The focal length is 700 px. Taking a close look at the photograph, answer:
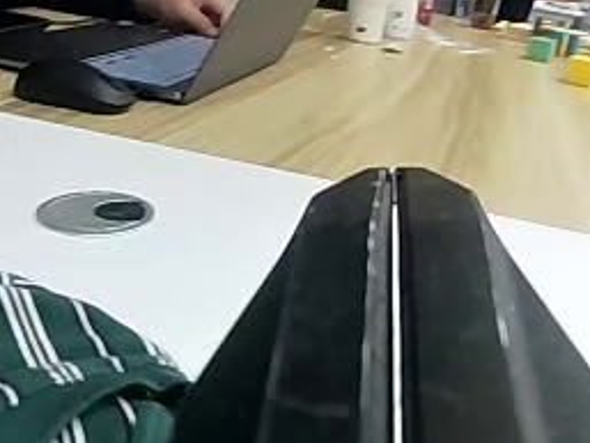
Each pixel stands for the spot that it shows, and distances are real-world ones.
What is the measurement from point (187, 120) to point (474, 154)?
265mm

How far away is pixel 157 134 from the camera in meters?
0.582

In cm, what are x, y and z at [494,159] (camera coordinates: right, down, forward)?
(18.7, -5.8, 63.3)

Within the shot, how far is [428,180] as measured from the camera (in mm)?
90

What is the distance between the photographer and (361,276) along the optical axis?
70 millimetres

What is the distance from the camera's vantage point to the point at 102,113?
605 millimetres

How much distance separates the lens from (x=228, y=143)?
57.9 centimetres

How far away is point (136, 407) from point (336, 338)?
0.172 m

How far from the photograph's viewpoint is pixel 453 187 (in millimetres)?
87

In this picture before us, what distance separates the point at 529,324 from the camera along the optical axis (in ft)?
0.213

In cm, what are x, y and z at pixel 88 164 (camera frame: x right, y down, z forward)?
(-12.8, -3.7, 45.4)

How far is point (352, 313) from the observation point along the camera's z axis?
0.066 metres

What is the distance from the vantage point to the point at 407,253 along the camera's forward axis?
7.2cm

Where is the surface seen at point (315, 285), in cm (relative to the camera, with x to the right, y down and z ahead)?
(0.2, 0.6, 7.0)

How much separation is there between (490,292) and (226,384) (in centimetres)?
2.6
